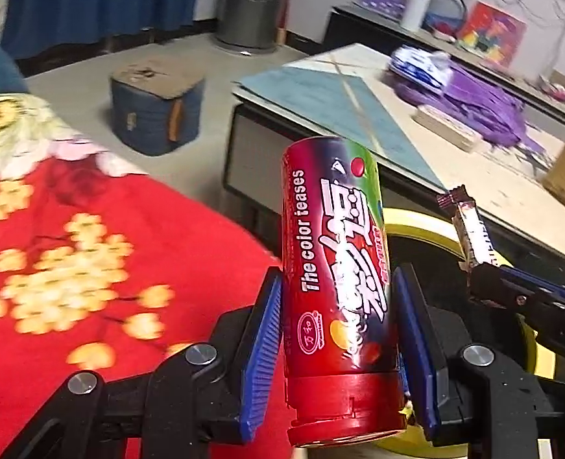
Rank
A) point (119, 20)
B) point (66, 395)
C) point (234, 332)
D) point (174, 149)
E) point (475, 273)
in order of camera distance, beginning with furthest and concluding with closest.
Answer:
point (119, 20) → point (174, 149) → point (475, 273) → point (234, 332) → point (66, 395)

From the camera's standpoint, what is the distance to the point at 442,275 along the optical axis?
0.440 metres

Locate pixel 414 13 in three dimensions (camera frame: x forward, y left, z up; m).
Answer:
(1.639, -0.614, 1.035)

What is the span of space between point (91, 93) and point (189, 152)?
0.613 m

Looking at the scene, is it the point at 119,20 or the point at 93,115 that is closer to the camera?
the point at 93,115

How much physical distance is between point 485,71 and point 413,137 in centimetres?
103.6

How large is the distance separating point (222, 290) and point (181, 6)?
7.149 feet

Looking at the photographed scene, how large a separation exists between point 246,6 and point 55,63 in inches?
43.50

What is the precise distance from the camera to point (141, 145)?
125.1 cm

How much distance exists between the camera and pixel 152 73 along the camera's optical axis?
1189 mm

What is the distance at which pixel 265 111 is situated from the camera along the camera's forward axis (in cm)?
77.4

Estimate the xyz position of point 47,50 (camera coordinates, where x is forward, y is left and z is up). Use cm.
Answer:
(152.3, 115.5, 79.5)

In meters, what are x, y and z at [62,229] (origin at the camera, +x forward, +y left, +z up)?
(0.234, 0.144, -0.004)

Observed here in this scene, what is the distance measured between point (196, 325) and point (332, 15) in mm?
1891

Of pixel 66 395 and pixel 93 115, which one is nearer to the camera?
pixel 66 395

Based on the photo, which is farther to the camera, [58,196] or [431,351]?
[58,196]

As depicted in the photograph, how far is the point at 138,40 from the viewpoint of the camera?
191.8cm

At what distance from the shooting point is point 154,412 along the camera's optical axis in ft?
0.212

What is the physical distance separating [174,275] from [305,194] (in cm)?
13.4

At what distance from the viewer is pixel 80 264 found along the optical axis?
21.9 cm

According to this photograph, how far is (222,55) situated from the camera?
2.065m

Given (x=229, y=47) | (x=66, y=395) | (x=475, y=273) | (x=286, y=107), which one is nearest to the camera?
(x=66, y=395)

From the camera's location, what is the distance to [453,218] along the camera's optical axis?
0.749 feet
